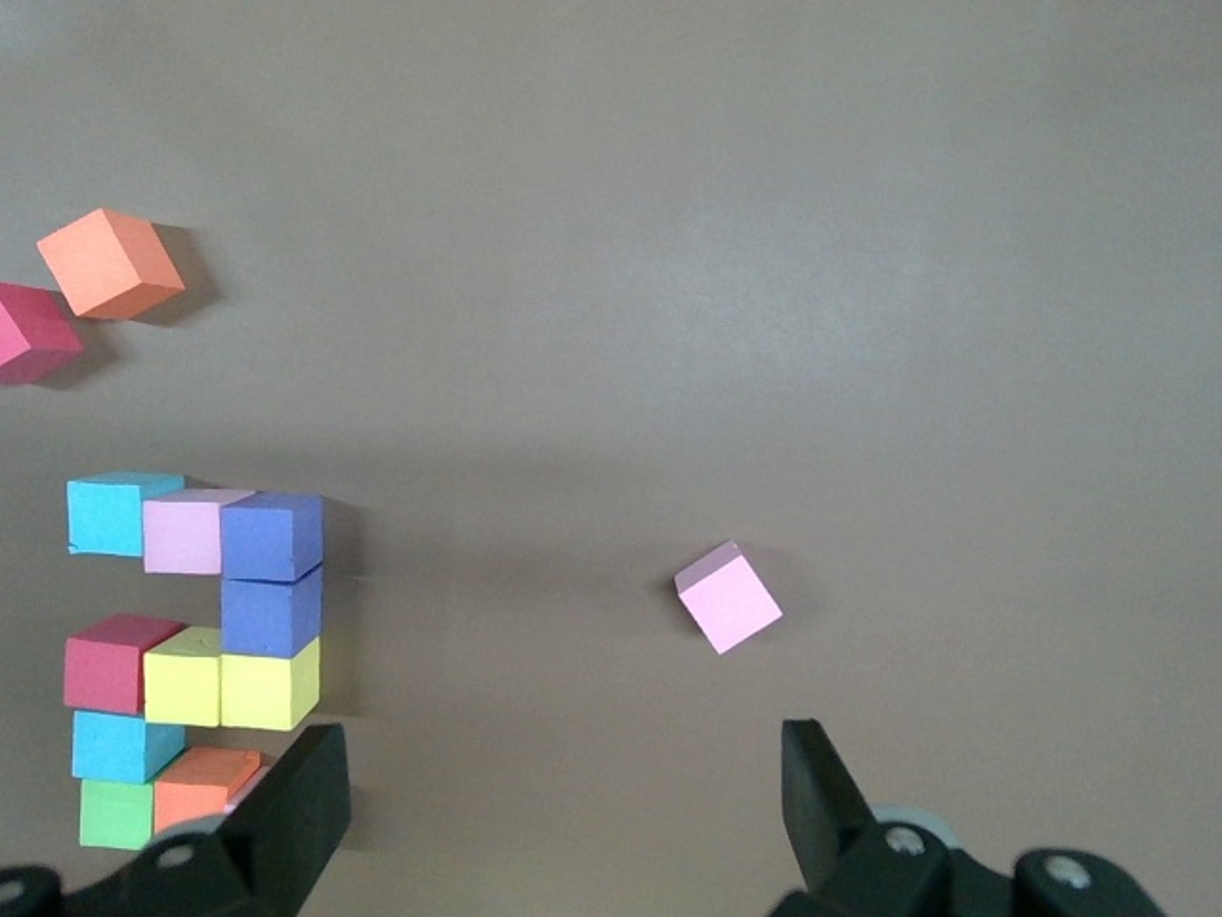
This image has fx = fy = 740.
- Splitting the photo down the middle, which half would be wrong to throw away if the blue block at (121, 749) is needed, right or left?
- Left.
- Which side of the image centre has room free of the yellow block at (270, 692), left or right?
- Right.
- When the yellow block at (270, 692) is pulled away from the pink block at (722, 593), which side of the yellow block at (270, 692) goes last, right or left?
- Right.
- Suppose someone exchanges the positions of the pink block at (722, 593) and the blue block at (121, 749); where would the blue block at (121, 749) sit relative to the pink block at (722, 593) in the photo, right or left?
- Right.
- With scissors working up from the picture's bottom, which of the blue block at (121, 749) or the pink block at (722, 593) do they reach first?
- The blue block.
